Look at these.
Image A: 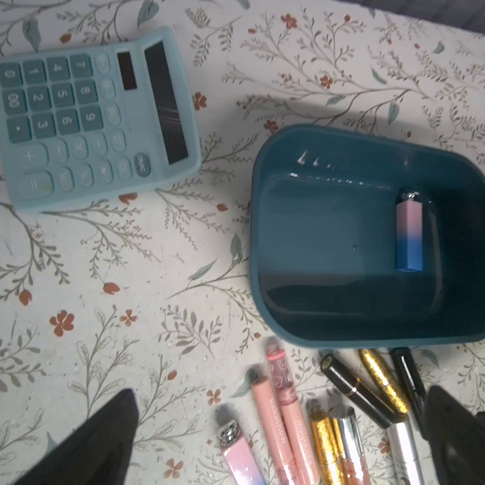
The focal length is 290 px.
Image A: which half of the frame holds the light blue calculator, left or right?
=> left
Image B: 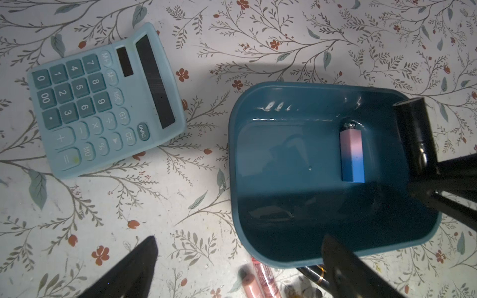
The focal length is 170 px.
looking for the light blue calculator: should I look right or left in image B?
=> left
